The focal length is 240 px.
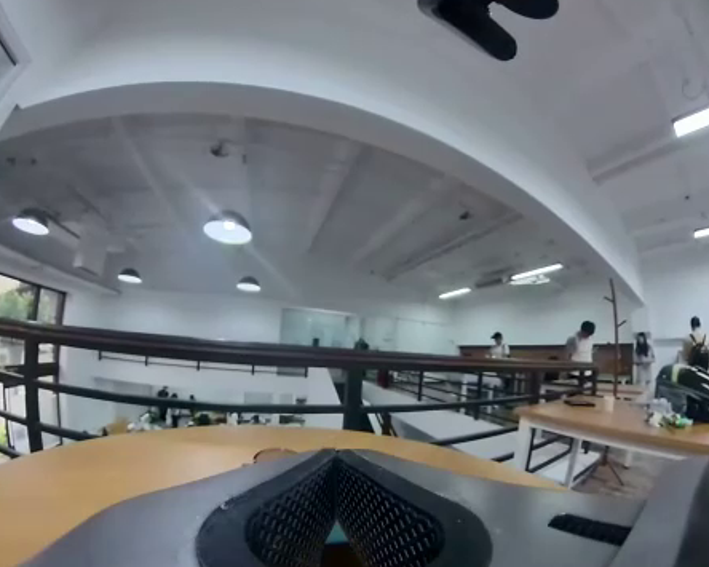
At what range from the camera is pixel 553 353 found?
4.664 metres

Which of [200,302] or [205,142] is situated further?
[200,302]

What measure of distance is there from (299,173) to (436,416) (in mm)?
4299

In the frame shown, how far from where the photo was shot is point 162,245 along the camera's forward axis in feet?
15.258

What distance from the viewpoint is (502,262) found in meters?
5.381

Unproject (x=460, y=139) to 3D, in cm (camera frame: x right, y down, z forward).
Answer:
(64.1, -88.3, 136.5)

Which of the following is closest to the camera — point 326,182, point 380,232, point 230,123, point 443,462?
point 443,462

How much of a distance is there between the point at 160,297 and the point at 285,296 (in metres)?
3.201

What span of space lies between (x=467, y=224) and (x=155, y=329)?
7.137 meters

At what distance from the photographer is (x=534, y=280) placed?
4686mm

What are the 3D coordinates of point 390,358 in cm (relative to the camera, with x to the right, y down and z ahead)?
(14.5, 29.1, 91.4)

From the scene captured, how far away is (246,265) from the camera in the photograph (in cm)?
550.4

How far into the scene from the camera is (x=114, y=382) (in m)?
4.111

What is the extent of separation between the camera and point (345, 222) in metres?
4.647

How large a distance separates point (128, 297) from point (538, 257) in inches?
384.24

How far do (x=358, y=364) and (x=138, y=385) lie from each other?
22.372ft

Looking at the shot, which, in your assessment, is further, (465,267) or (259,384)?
(465,267)

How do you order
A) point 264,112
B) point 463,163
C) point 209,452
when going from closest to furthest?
point 209,452, point 264,112, point 463,163

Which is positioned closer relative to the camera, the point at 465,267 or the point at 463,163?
the point at 463,163

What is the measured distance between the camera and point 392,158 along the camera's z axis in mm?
3154

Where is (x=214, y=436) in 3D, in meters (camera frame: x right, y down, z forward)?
(-0.342, 0.366, 0.454)

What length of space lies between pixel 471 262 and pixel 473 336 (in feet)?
7.478

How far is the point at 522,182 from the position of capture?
1.544 meters
